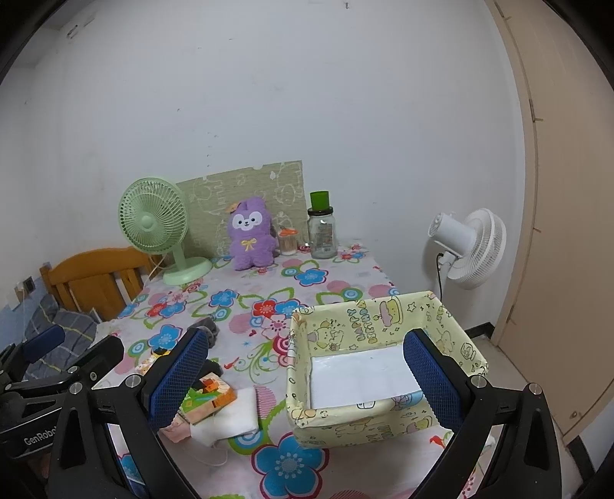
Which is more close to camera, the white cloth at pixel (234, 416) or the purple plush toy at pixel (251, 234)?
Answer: white cloth
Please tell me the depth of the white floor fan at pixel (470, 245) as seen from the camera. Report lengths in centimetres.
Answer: 63.0
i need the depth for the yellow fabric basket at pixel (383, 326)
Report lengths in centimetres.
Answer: 30.7
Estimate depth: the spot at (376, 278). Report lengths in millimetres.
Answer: 545
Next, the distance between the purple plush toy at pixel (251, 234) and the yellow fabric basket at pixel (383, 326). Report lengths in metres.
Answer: 0.472
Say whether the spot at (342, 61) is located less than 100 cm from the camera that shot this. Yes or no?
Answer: Yes.
